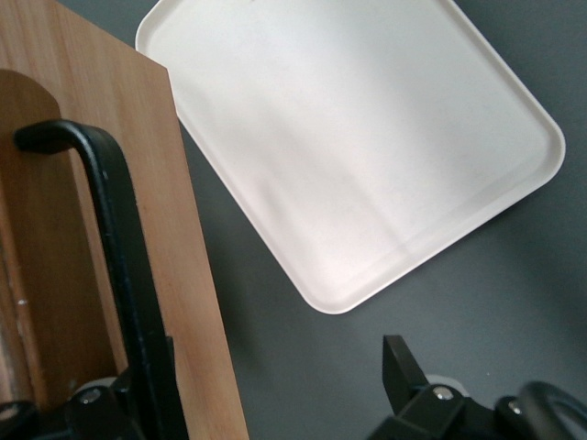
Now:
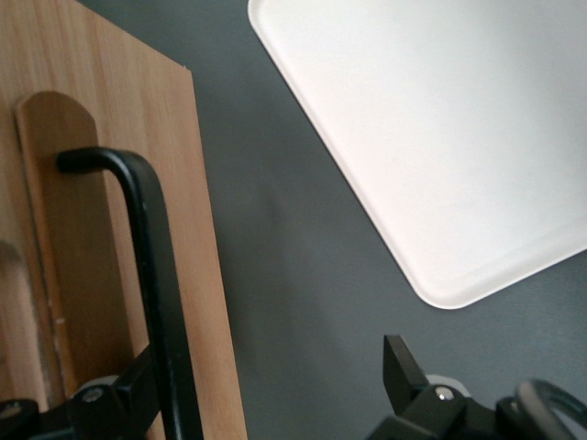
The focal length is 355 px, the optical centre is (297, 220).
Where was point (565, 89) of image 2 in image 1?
[416, 94]
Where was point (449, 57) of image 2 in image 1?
[312, 73]
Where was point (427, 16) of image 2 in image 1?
[289, 37]
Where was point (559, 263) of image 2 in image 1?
[433, 261]
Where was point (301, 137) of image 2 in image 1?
[191, 160]
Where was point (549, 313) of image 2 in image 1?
[430, 310]
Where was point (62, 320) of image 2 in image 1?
moved
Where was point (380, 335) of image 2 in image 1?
[280, 344]
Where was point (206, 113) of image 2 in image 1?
hidden
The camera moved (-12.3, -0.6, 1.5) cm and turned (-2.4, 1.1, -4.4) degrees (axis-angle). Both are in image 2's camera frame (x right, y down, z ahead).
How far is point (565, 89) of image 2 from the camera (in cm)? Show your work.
Match in image 1: (416, 94)
Lens distortion: small
Without the rotation = (416, 94) rotated by (2.4, -1.1, 4.4) degrees = (420, 87)
Disparity in x = 420 - 565 = -145 px
Pixels from centre = 420 - 297 = 123 px
Depth = (focal length · move right - pixels from centre · move ahead) / disparity = (355 · (-12.3) - 123 · 1.5) / (-145) = (-4366.5 - 184.5) / (-145) = -4551 / (-145) = 31.4 cm
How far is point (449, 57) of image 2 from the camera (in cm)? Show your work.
Match in image 1: (312, 73)
Lens distortion: small
Without the rotation = (312, 73) rotated by (2.4, -1.1, 4.4) degrees = (317, 57)
Disparity in x = 317 - 449 = -132 px
Pixels from centre = 317 - 297 = 20 px
Depth = (focal length · move right - pixels from centre · move ahead) / disparity = (355 · (-12.3) - 20 · 1.5) / (-132) = (-4366.5 - 30) / (-132) = -4396.5 / (-132) = 33.3 cm
